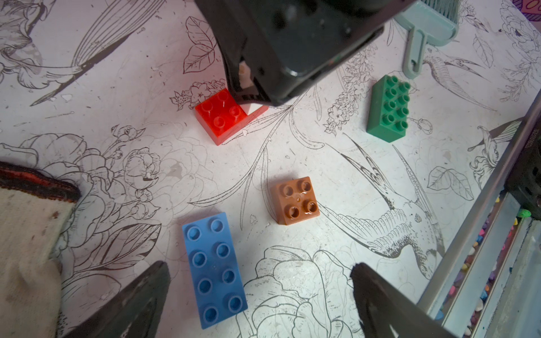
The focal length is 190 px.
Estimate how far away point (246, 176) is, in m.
0.175
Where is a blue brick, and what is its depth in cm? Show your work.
Location: (218, 288)
Edge pixels: (191, 275), (237, 265)
Span in pixels = sqrt((237 - 191)^2 + (275 - 265)^2) = 47 px
Physical span: about 3.2 cm
Distance from the camera = focal length * physical span / span in pixels = 190 * 3.2 / 47 = 12.9 cm
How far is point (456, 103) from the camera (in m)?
0.260
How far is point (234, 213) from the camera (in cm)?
16.5
